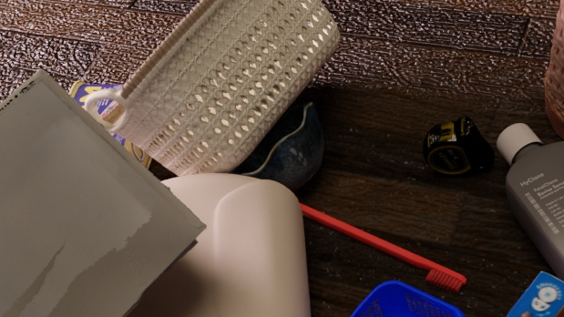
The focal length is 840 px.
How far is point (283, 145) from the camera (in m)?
0.802
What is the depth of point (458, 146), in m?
0.788
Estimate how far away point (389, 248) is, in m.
0.787
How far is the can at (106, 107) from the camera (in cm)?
90.7
